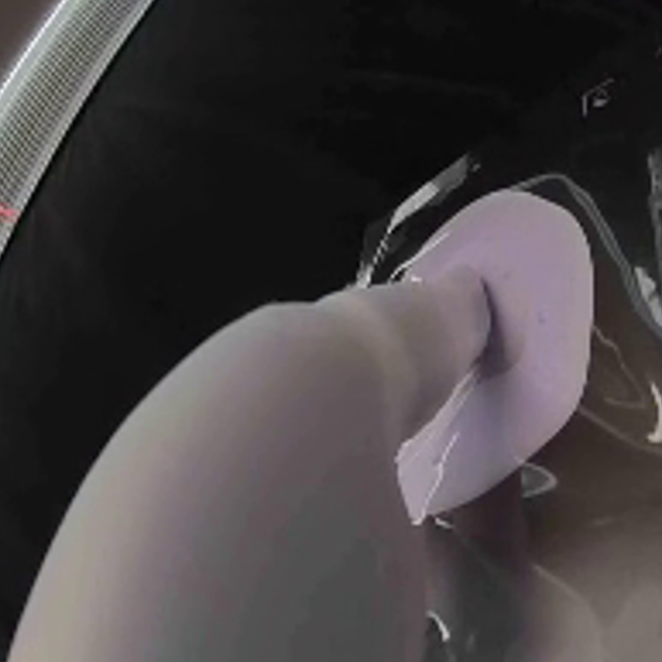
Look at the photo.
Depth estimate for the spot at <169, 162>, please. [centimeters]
Roughly 104.2 cm.

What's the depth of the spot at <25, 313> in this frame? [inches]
40.7 in from the camera.

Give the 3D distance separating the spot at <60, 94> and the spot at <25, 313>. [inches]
That's roughly 23.3 in.

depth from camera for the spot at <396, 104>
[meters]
About 0.880 m.

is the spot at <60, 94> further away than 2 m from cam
No.

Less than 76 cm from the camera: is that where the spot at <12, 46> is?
No.

